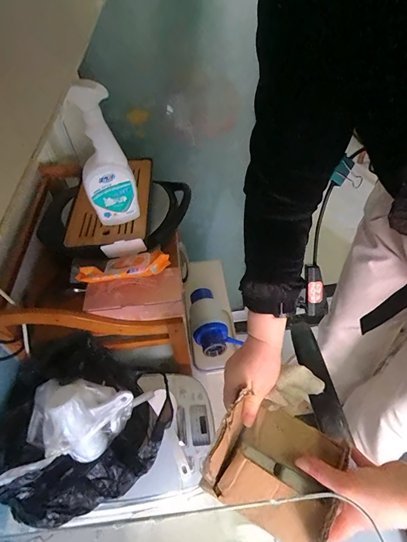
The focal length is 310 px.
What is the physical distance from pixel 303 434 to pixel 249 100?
1.085 meters

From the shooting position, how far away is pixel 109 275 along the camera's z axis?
0.615 metres

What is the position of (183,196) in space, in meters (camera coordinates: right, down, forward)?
(-0.050, -0.187, 0.788)

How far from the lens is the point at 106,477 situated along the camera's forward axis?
58.2cm

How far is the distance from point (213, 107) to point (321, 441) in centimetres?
124.7

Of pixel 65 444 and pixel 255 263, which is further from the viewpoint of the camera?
pixel 65 444

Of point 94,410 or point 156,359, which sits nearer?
point 94,410

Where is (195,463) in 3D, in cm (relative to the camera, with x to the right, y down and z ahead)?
(-1.8, 40.4, 65.7)

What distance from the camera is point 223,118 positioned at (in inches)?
52.42

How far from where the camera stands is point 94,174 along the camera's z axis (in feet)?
1.987

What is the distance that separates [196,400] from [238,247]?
1.106 meters

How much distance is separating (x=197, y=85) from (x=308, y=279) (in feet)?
3.449

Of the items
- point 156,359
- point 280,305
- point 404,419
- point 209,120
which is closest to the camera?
point 280,305

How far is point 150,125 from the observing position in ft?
3.565

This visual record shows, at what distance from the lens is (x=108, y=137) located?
589 mm

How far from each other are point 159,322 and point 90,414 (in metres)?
0.212

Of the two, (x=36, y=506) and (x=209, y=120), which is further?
(x=209, y=120)

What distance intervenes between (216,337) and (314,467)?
56.3cm

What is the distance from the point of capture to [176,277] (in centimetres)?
68.6

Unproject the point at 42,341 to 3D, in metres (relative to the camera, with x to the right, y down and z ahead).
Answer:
(-0.345, 0.151, 0.672)

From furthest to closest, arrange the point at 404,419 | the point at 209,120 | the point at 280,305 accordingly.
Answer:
1. the point at 209,120
2. the point at 404,419
3. the point at 280,305

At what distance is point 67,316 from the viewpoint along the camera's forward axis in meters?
0.609

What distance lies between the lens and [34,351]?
2.184 ft
